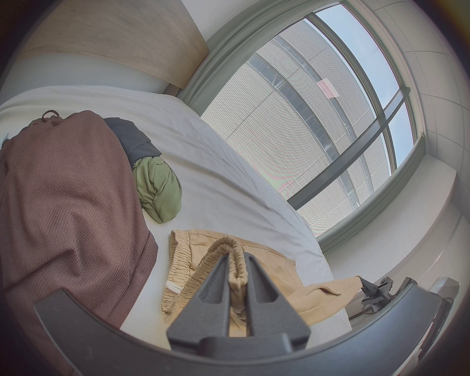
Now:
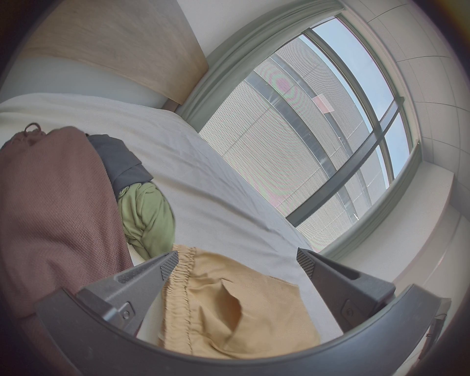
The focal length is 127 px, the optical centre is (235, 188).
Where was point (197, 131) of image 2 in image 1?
[199, 115]
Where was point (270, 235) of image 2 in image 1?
[269, 213]
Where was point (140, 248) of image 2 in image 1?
[151, 210]
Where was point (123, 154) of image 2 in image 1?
[135, 132]
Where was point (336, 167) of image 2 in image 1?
[340, 153]
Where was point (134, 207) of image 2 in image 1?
[147, 175]
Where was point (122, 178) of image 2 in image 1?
[135, 152]
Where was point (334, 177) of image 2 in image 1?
[336, 161]
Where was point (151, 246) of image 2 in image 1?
[161, 208]
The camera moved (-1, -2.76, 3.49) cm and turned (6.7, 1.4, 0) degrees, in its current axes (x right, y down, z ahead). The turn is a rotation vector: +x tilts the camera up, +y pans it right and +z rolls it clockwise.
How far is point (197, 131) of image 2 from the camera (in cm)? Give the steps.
In image 1: (199, 115)
Lens distortion: too large to triangulate
Depth: about 99.7 cm
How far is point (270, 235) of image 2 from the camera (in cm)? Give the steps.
In image 1: (269, 213)
Lens distortion: small
With the camera's turn undone = (269, 213) rotated by (-6.7, -1.4, 0) degrees = (267, 229)
Shift in y = 229 - 235 = -6 px, too small to triangulate
Depth: about 57.0 cm
